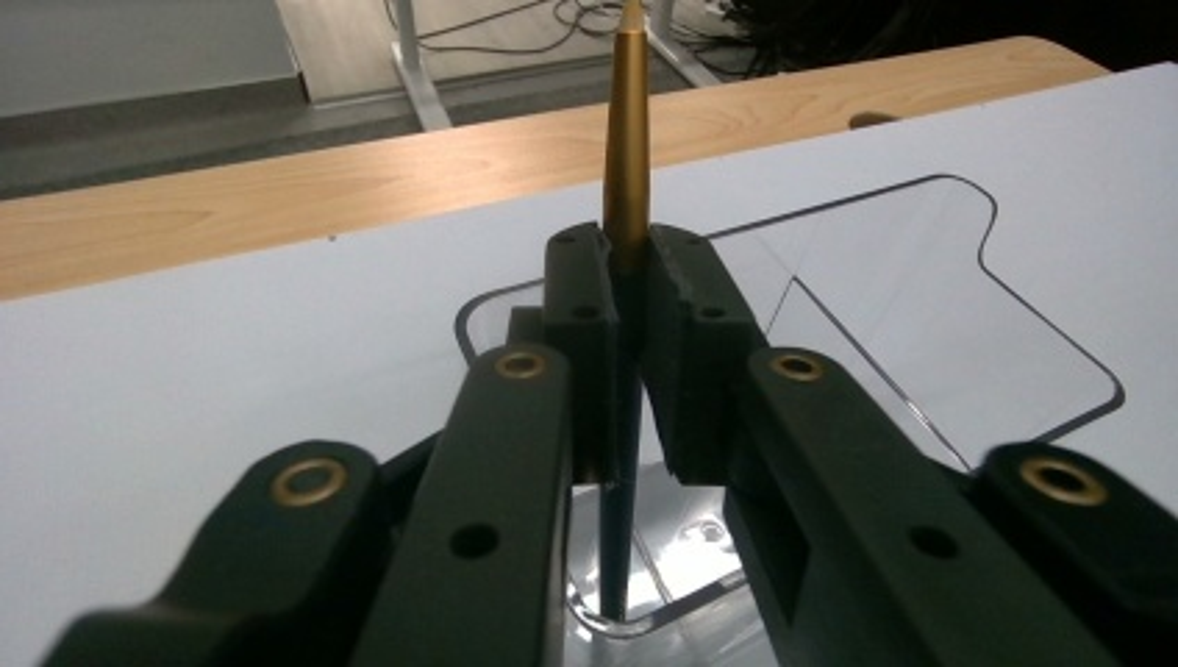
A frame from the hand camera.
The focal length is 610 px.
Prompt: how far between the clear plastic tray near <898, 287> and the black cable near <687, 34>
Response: Approximately 193.1 cm.

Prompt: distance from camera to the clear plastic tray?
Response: Approximately 16.5 cm.

